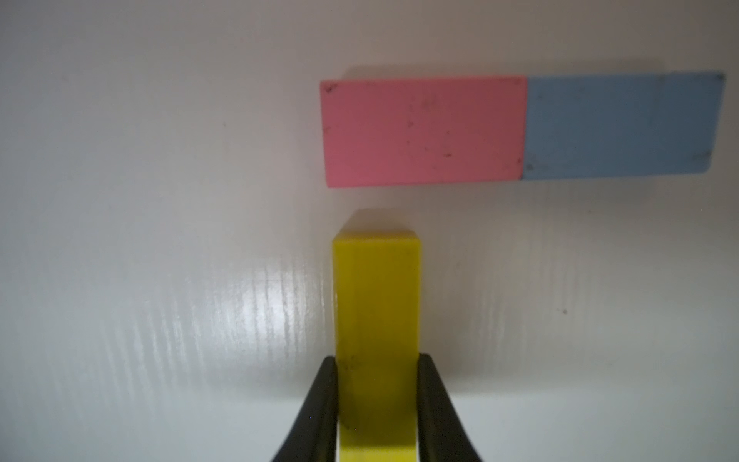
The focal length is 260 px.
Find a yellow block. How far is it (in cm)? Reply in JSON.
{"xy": [375, 258], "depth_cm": 7.9}
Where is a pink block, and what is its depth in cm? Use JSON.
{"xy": [440, 130], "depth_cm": 7.9}
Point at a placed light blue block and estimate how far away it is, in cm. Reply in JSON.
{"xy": [606, 126], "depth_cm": 8.1}
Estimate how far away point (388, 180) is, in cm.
8.0
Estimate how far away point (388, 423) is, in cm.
8.6
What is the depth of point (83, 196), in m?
0.088
